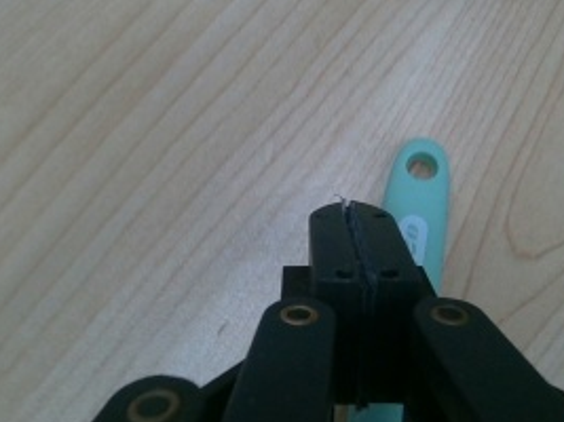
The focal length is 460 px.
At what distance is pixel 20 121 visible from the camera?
0.461 ft

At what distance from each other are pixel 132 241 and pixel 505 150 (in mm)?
105

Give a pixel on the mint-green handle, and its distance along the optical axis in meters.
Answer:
[417, 203], 0.114 meters

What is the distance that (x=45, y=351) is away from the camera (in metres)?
0.121

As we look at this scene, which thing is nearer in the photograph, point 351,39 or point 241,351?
point 241,351

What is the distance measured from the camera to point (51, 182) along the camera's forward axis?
0.439 ft

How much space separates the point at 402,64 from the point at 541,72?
0.039 meters

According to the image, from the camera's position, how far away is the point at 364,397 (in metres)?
0.081

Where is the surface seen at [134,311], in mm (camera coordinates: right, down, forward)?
(-39, 26, 121)

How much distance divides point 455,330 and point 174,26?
0.123 m

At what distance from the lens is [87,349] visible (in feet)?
0.393

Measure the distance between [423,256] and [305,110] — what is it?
0.057m

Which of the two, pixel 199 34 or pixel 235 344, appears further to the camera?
pixel 199 34

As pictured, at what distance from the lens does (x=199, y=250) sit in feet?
0.406

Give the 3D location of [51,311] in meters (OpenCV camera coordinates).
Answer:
(-0.061, 0.027, 0.124)

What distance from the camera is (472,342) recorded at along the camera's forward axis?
6.4 centimetres

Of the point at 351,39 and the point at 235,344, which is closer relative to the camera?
the point at 235,344

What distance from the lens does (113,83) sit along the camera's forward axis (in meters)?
0.141
